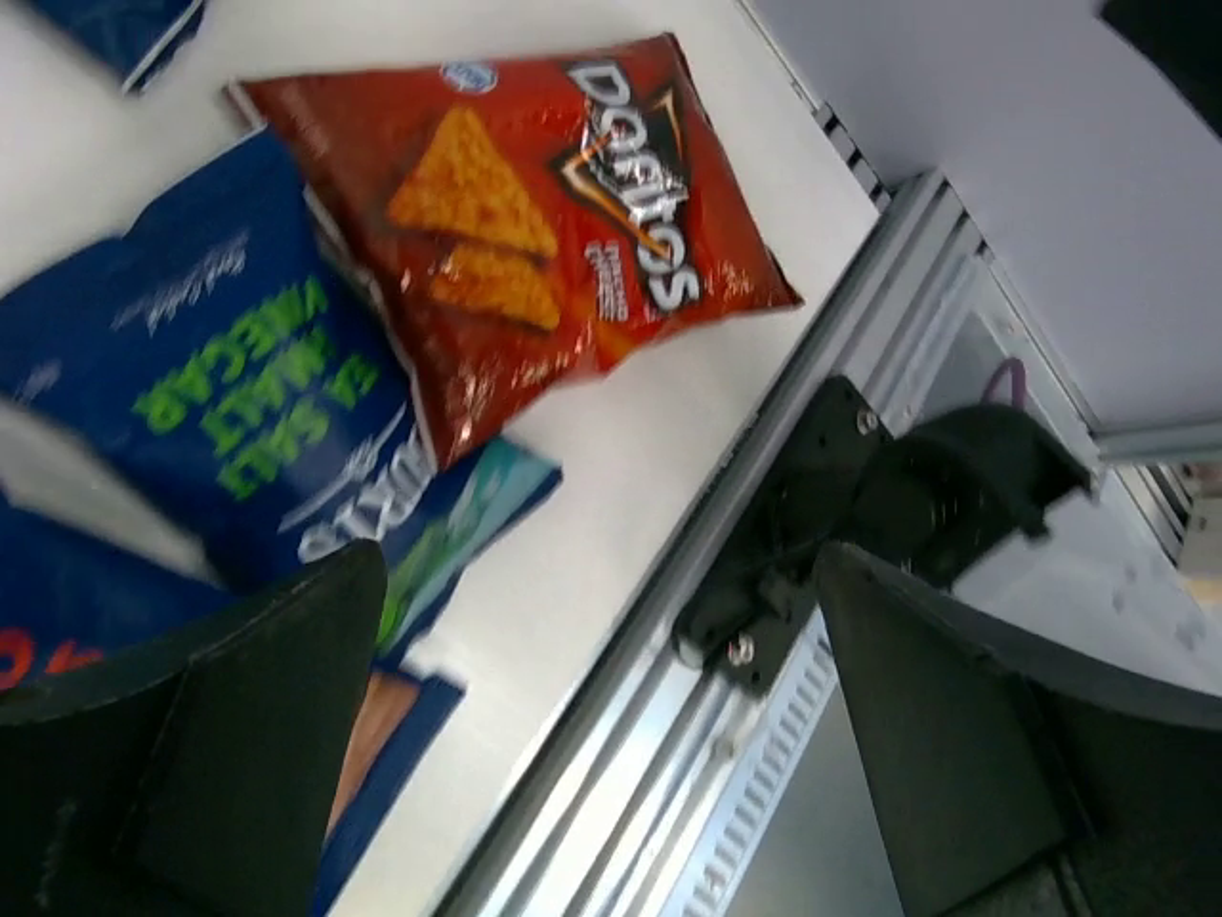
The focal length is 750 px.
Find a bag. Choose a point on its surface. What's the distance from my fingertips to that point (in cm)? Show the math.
Where the fingertips would meet: pixel (604, 562), depth ≈ 14.9 cm
Bag: pixel (197, 342), depth ≈ 24.5 cm
Ahead = object depth - fingertip depth = 24.5 - 14.9 = 9.6 cm
Right of the fingertips ≈ -13.7 cm
Down from the fingertips ≈ -6.0 cm
Straight-line distance = √(ahead² + right² + down²) = √(9.6² + (-13.7)² + (-6.0)²) = 17.8 cm
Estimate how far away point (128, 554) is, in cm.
24.0
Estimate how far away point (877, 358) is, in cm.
50.3
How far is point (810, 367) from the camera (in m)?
0.469
